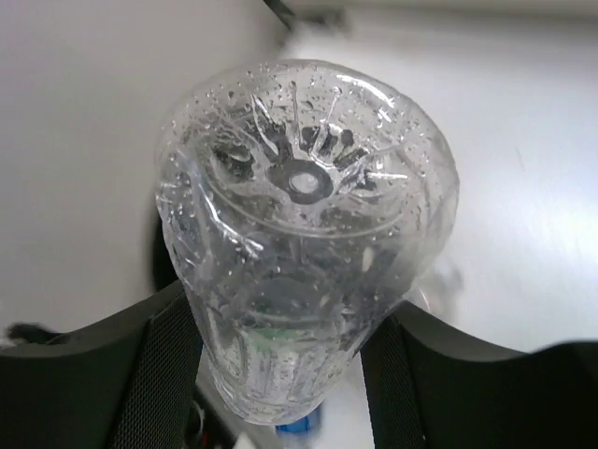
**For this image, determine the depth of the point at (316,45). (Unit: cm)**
Its depth is about 71.0 centimetres.

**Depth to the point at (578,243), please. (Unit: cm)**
Looks like 40.3 centimetres.

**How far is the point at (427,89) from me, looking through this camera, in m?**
0.551 metres.

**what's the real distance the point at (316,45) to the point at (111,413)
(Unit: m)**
About 0.758 metres apart.

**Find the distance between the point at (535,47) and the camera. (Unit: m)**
That's 0.470 metres.

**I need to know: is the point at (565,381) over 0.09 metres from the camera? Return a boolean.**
false

